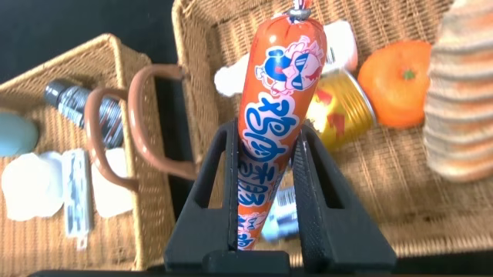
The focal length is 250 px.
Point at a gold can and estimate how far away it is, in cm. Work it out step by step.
Pixel: (343, 108)
Opposite edges: (311, 121), (361, 89)
Apparent span = √((361 - 311)² + (121 - 89)²) = 59 px
True span ≈ 4.9 cm
Distance from the camera = focal length × true span / apparent span = 250 × 4.9 / 59 = 20.8 cm
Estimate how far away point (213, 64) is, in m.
0.335
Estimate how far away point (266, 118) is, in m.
0.101
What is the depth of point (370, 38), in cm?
27.0
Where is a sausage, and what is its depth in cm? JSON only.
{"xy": [279, 92], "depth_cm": 9.2}
